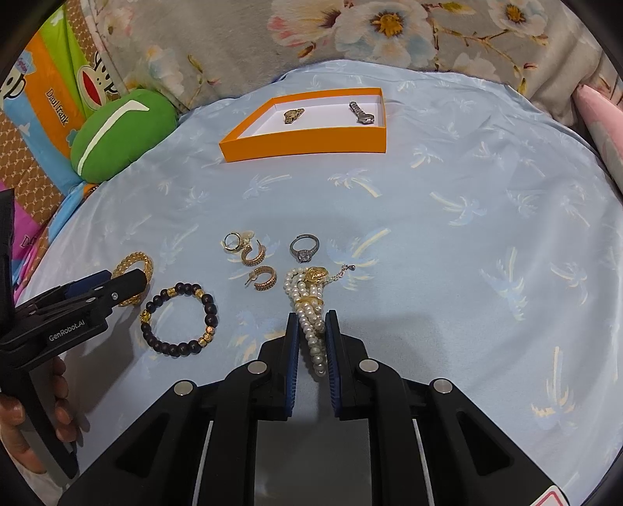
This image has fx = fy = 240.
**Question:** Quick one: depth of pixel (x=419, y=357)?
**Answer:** 10.6 cm

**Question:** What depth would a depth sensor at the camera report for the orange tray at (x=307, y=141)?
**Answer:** 24.7 cm

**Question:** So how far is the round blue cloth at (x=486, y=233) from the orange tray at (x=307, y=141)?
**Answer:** 20.4 cm

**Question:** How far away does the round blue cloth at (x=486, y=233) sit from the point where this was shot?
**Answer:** 14.5 cm

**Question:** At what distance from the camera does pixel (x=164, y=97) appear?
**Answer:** 48.7 cm

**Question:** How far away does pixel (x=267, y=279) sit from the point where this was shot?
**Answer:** 15.4 cm

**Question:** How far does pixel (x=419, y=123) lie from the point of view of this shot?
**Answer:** 27.9 cm

